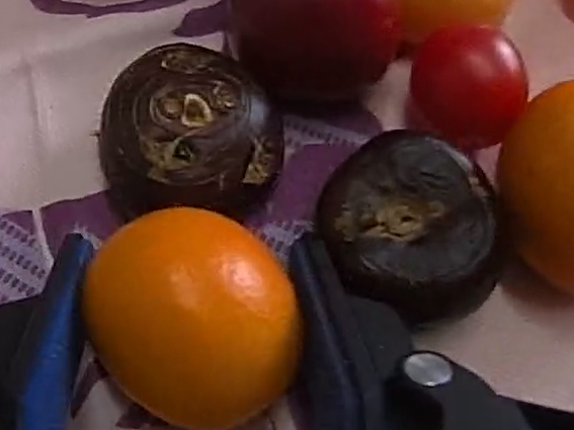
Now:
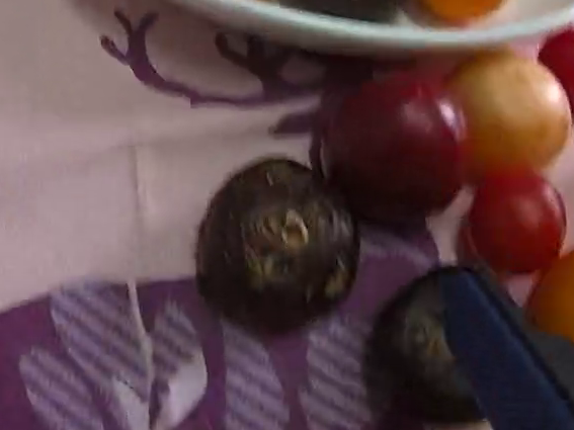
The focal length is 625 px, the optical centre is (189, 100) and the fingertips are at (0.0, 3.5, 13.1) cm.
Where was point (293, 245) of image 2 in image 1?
[194, 127]
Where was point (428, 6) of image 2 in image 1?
out of view
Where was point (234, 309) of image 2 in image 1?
[142, 215]
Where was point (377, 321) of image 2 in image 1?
[315, 212]
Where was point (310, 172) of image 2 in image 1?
[213, 54]
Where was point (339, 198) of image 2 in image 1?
[252, 83]
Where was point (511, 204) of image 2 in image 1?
[458, 60]
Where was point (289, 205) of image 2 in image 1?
[187, 87]
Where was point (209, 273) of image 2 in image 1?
[112, 182]
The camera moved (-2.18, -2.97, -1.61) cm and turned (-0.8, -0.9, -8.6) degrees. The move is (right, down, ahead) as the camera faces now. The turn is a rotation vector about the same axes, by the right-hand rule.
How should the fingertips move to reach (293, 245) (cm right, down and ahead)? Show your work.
Same point in image 1: (194, 127)
Lens distortion: small
Corrected for the turn = (194, 127) rotated by (0.8, 0.9, 8.6) degrees = (200, 119)
Disparity in y = 119 - 245 = -126 px
Pixels from centre = 119 - 100 = 19 px
Depth = (focal length * move down - pixels from centre * move ahead) / disparity = (625 * (-2.97) - 19 * (-1.61)) / (-126) = (-1856.25 - (-30.59)) / (-126) = -1825.66 / (-126) = 14.5 cm
Right of the camera: about 2.5 cm
Down from the camera: about 3.5 cm
Offset = (right, down, depth) - fingertips = (2.5, 3.5, 14.5) - (0.0, 3.5, 13.1) = (2.5, 0.0, 1.4) cm
Between the fingers? maybe
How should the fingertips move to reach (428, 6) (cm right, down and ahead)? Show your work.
Same point in image 1: out of view, so can't triangulate
Depth by eye: about 19.6 cm
Right of the camera: about 8.0 cm
Down from the camera: about -3.1 cm
Offset = (right, down, depth) - fingertips = (8.0, -3.1, 19.6) - (0.0, 3.5, 13.1) = (8.0, -6.6, 6.5) cm
Between the fingers? no
